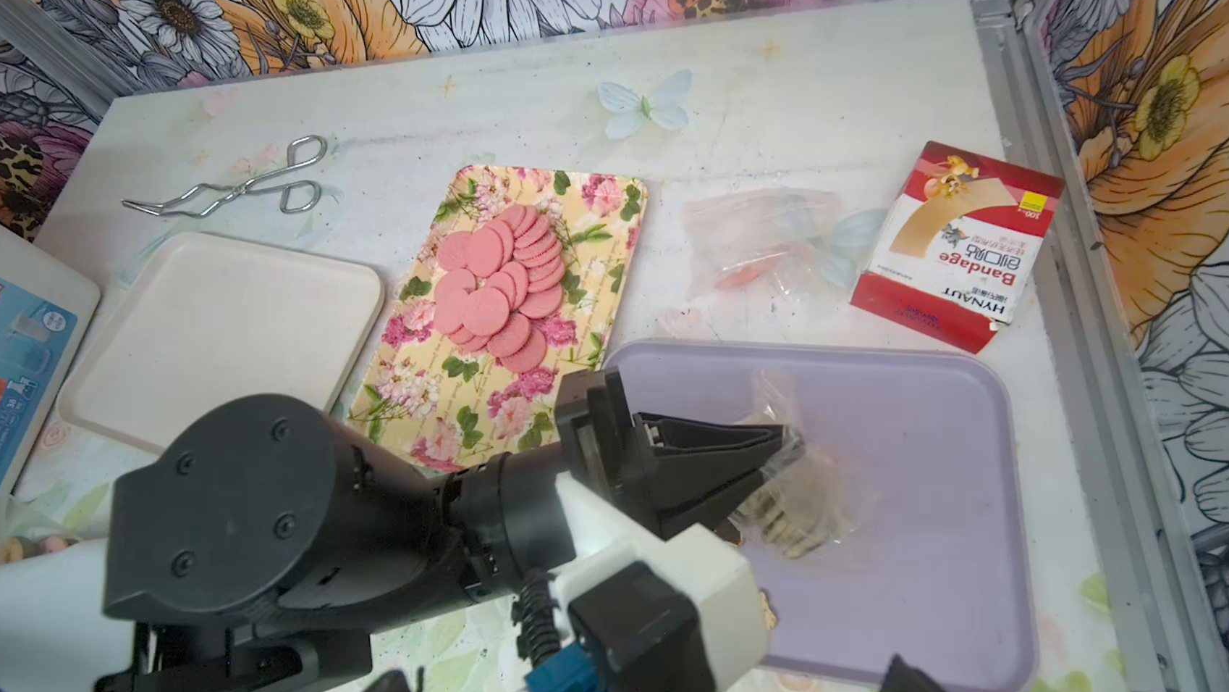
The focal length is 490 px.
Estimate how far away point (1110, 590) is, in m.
0.326
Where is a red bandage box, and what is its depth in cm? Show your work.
Pixel: (970, 215)
Opposite edges: (922, 331), (991, 159)
Size in the image = √((991 − 922)² + (331 − 159)²) = 185 px
Actual size ≈ 13.9 cm
Distance from the camera = focal length × actual size ÷ size in the image = 490 × 13.9 ÷ 185 = 36.8 cm
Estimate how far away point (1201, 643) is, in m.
0.324
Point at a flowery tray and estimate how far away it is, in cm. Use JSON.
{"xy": [444, 408], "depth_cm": 42.1}
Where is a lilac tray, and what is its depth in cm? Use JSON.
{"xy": [922, 589], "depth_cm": 32.7}
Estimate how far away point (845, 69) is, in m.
0.497
